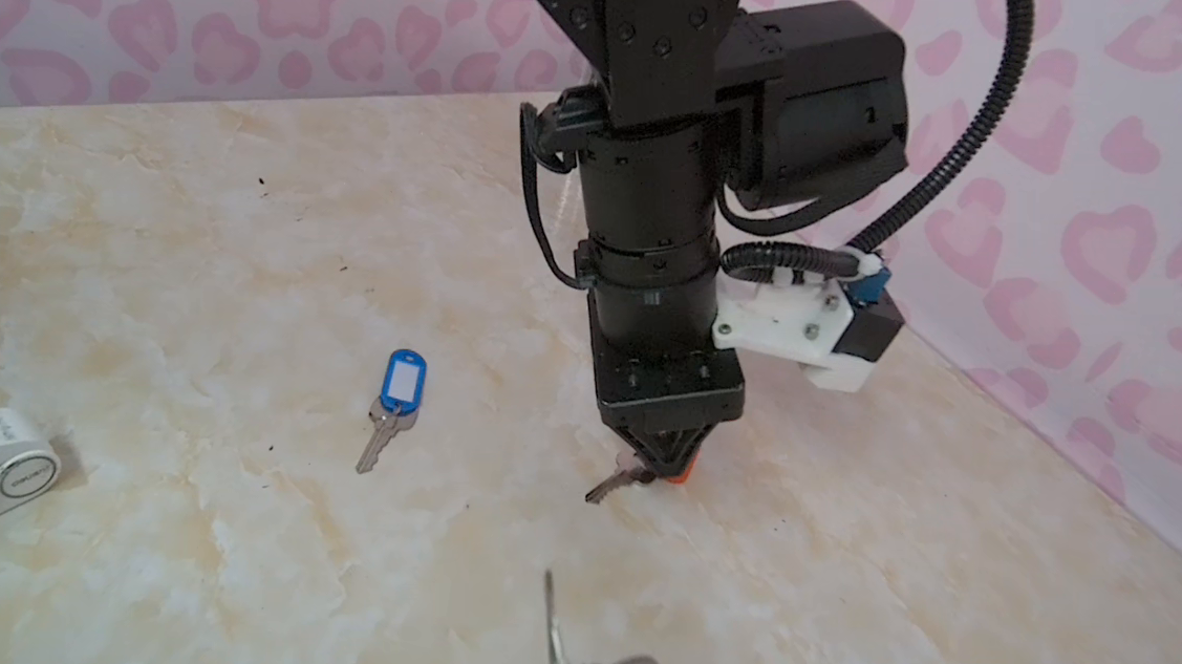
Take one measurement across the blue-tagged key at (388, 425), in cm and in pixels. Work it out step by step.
Physical span ≈ 7.5 cm
Edges: (371, 470), (416, 352)
Span in pixels = √((416 − 371)² + (470 − 352)²) = 126 px
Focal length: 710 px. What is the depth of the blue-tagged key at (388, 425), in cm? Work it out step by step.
Depth = focal length × physical span / span in pixels = 710 × 7.5 / 126 = 42.3 cm
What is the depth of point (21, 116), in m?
0.513
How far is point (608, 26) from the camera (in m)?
0.220
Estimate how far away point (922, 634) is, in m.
0.375
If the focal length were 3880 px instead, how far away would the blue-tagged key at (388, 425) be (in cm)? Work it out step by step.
Depth = focal length × physical span / span in pixels = 3880 × 7.5 / 126 = 231.0 cm
